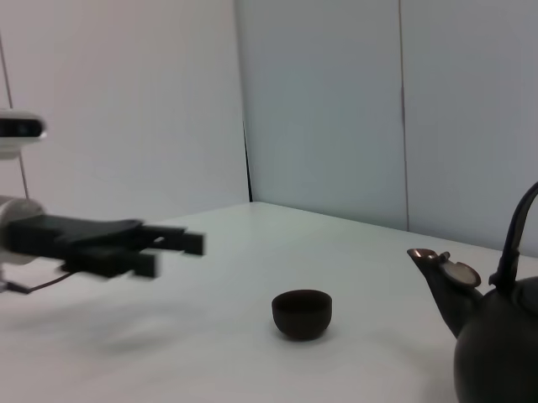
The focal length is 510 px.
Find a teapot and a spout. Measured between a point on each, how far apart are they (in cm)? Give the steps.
Teapot: at (493, 325), depth ≈ 26.4 cm
Spout: at (452, 281), depth ≈ 31.6 cm
Offset across the image ≈ 1.4 cm
Depth offset = 31.6 − 26.4 = 5.2 cm
Total distance = √(offset across the image² + depth offset²) = √(1.4² + 5.2²) = 5.4 cm
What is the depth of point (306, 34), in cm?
81.6
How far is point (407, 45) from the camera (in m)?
0.666
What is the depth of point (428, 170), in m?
0.681
